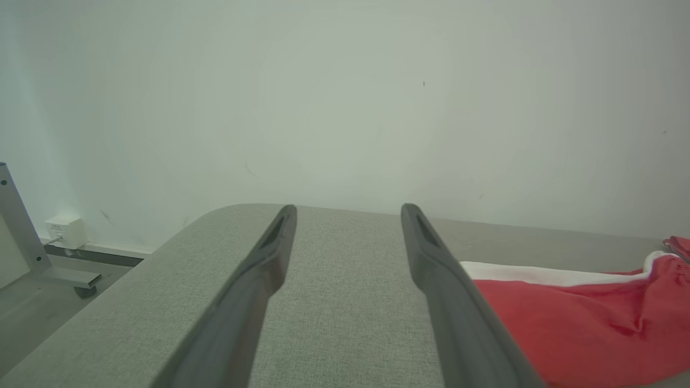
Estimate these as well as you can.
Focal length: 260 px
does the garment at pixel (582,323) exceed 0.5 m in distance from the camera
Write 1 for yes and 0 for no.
0
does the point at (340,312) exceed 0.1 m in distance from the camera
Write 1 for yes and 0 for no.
1
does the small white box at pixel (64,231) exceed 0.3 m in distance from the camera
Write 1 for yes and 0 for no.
1
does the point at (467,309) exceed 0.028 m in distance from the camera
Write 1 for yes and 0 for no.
1
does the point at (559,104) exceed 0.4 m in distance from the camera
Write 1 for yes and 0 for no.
1
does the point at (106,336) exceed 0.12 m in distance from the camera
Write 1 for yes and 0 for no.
1
